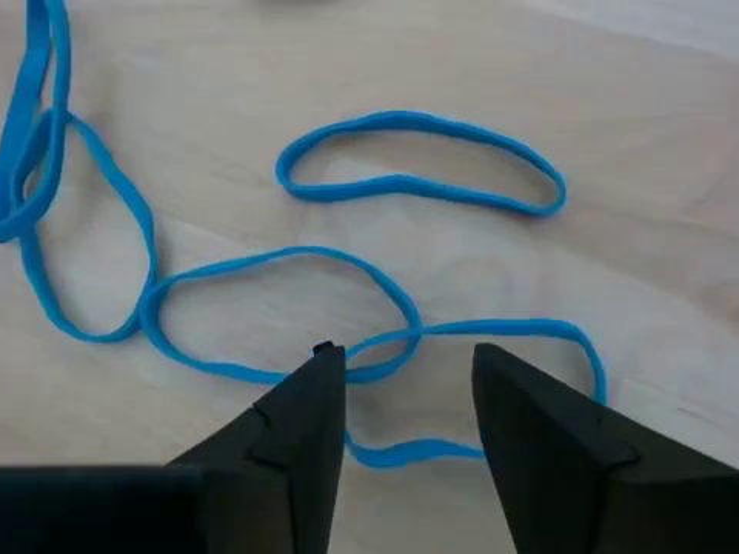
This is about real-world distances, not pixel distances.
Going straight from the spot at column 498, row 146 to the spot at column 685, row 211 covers 5.2 cm.
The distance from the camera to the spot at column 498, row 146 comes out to 13.9 cm.
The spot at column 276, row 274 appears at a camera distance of 13.9 cm.
